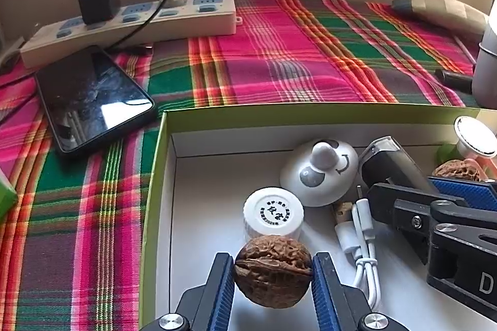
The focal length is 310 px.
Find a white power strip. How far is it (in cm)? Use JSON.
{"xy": [211, 13], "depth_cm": 27.6}
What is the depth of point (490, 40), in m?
0.202
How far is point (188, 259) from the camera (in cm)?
13.7
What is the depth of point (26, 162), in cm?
17.0
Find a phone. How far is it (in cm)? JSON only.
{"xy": [93, 102], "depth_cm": 19.9}
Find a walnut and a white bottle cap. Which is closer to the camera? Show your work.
Walnut: at (273, 267), depth ~ 10.8 cm
White bottle cap: at (271, 209), depth ~ 13.6 cm
Compare the depths: 10.8 < 13.6
Closer to the camera: walnut
